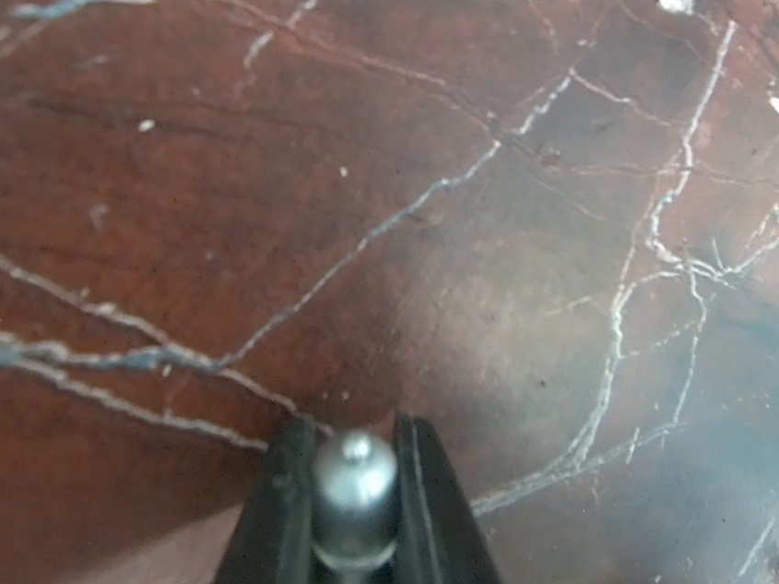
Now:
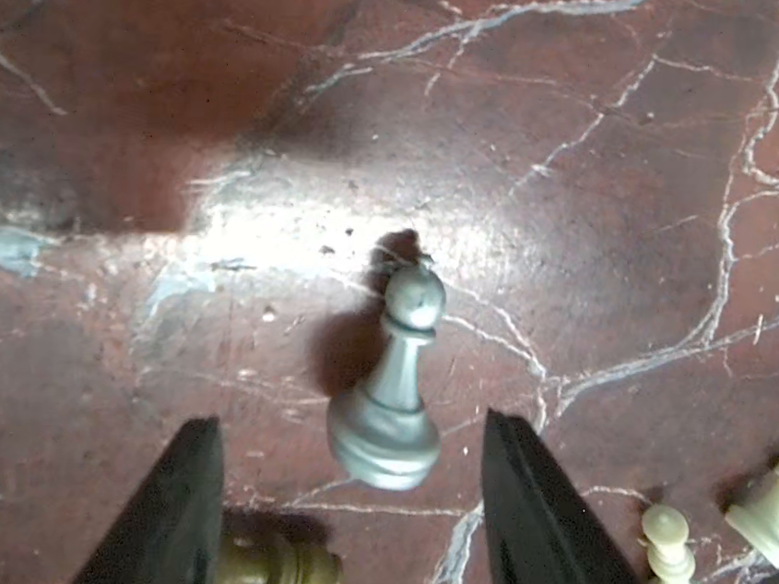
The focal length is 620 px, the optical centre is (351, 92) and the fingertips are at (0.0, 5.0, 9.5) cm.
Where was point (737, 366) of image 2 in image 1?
[605, 493]
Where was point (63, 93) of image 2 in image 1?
out of view
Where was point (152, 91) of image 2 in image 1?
out of view
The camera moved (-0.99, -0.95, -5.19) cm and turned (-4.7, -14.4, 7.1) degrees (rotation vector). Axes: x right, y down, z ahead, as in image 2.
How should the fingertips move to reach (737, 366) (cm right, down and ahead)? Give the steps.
Match in image 1: (605, 493)
Lens distortion: small
With the camera's turn undone = (605, 493) rotated by (4.7, 14.4, -7.1) degrees = (846, 433)
Parallax in x = 846 − 737 = 109 px
Pixels from centre = 846 − 351 = 495 px
Depth = (focal length × move right − pixels from centre × move ahead) / parallax = (620 × (-0.99) − 495 × (-5.19)) / 109 = (-613.8 − (-2569.05)) / 109 = 1955.25 / 109 = 17.9 cm
Right of the camera ≈ 11.1 cm
Down from the camera ≈ 7.5 cm
From the fingertips = (right, down, depth) − fingertips = (11.1, 7.5, 17.9) − (0.0, 5.0, 9.5) = (11.1, 2.5, 8.4) cm
If I closed now, would that point be between the fingertips? no
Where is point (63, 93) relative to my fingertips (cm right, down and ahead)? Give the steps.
Match in image 1: out of view, so can't triangulate
Estimated depth ≈ 11.0 cm
Right of the camera = (x − centre x) × depth / focal length = (63 − 351) × 11.0 / 620 = -5.1 cm
Down from the camera = (y − centre y) × depth / focal length = (93 − 92) × 11.0 / 620 = 0.0 cm
From the fingertips = (right, down, depth) − fingertips = (-5.1, 0.0, 11.0) − (0.0, 5.0, 9.5) = (-5.1, -5.0, 1.5) cm
If I closed now, would that point be between the fingertips? no
